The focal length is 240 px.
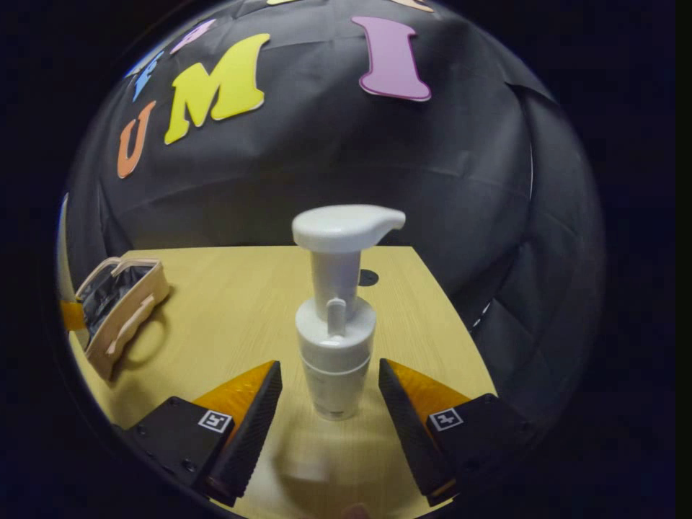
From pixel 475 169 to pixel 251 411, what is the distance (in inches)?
27.30

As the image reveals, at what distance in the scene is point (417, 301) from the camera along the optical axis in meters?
0.393

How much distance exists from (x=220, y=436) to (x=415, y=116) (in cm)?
66.0

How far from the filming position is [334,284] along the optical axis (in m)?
0.101

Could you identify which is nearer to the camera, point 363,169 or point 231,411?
point 231,411

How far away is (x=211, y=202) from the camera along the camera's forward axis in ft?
1.890

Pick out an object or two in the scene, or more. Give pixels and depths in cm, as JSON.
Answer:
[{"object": "pump bottle", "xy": [335, 339], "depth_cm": 11.0}]

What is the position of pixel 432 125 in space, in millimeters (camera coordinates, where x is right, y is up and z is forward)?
(219, 379, 473)

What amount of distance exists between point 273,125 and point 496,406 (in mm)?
637

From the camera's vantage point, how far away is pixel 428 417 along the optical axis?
0.070m

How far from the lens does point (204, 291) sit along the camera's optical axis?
401 millimetres

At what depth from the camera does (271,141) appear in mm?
491

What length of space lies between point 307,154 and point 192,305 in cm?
45.0

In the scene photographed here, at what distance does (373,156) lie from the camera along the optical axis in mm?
519

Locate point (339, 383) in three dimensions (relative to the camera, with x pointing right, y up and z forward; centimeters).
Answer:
(-0.3, -8.7, 12.9)

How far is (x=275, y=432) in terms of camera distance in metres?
0.169

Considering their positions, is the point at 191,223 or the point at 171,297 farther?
the point at 191,223

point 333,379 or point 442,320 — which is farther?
point 442,320
